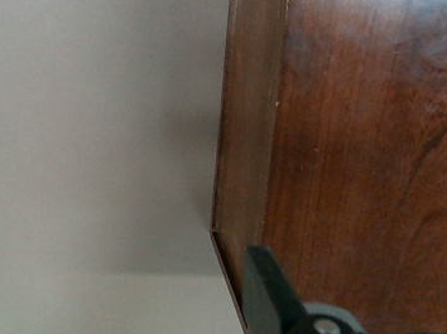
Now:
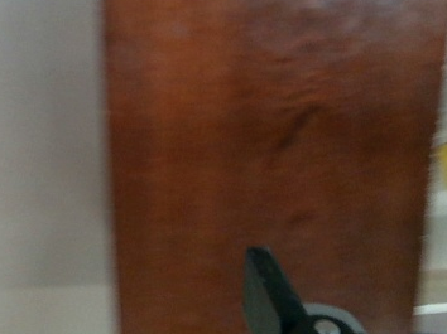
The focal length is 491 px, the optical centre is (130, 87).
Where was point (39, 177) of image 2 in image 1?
[146, 166]
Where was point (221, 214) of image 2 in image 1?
[366, 206]
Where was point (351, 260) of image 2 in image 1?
out of view
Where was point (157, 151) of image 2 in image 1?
[318, 143]
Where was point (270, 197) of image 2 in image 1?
[412, 193]
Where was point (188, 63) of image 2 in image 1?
[358, 65]
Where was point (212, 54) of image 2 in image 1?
[380, 59]
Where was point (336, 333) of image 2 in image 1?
on the gripper
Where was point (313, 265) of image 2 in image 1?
[441, 260]
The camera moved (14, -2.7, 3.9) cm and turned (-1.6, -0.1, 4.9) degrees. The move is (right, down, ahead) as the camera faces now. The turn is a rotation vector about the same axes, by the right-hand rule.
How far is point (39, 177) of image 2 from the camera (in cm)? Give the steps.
Same point in image 1: (146, 166)
Lens distortion: small
Corrected for the turn = (146, 166) rotated by (1.6, 0.1, -4.9) degrees = (153, 150)
Shift in x = 153 - 39 = 114 px
Pixels from centre = 153 - 130 = 23 px
Depth = (focal length * move right - pixels from centre * move ahead) / shift = (491 * 14 - 23 * 3.9) / 114 = (6874 - 89.7) / 114 = 6784.3 / 114 = 59.5 cm
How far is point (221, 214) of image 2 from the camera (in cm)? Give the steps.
Same point in image 1: (366, 206)
Lens distortion: small
Corrected for the turn = (366, 206) rotated by (1.6, 0.1, -4.9) degrees = (374, 171)
Shift in x = 374 - 221 = 153 px
Pixels from centre = 374 - 130 = 244 px
Depth = (focal length * move right - pixels from centre * move ahead) / shift = (491 * 14 - 244 * 3.9) / 153 = (6874 - 951.6) / 153 = 5922.4 / 153 = 38.7 cm
